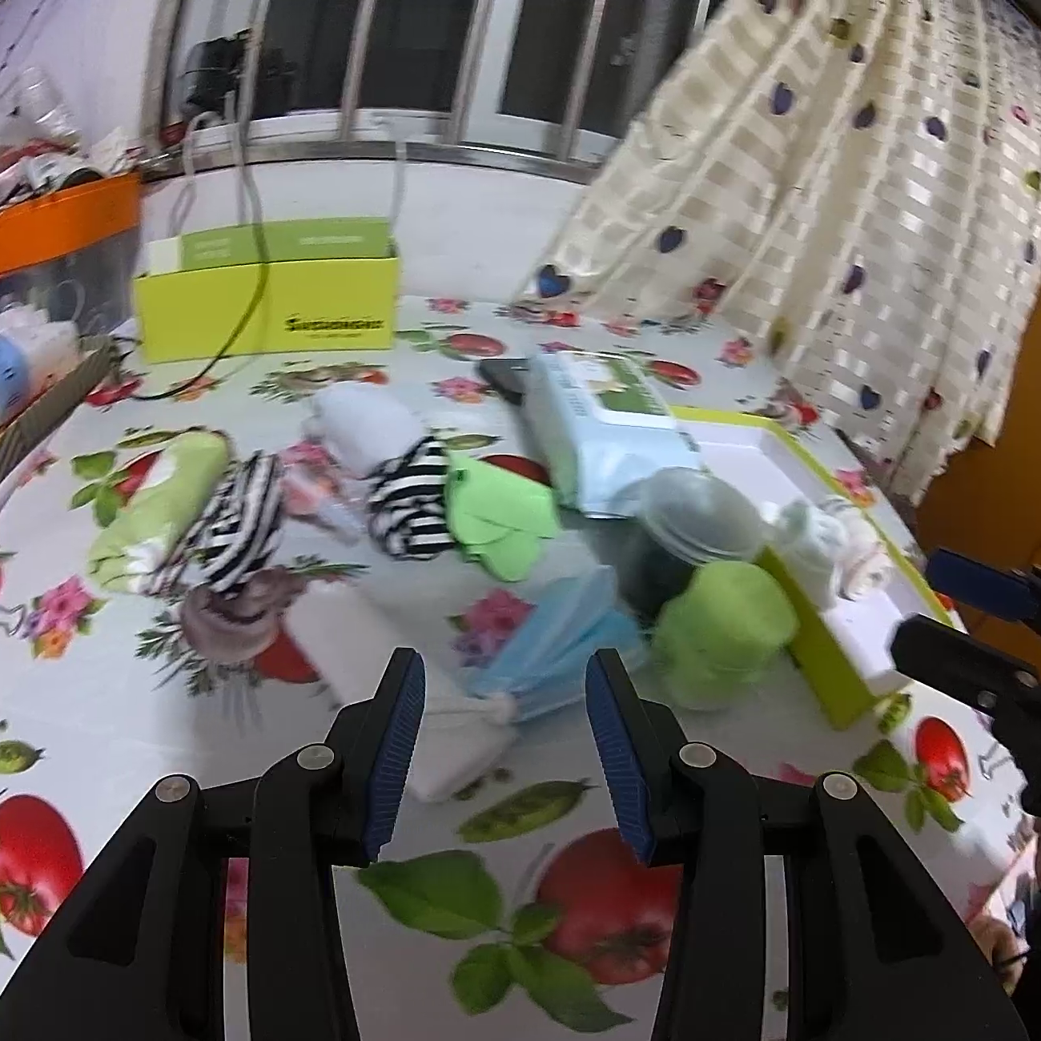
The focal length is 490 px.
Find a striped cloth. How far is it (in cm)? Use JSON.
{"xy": [407, 500], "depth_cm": 24.5}
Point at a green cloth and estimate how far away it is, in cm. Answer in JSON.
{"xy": [176, 489], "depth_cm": 22.0}
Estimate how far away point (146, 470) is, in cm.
27.4
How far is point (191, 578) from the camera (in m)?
0.222
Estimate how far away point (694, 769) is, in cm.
7.2
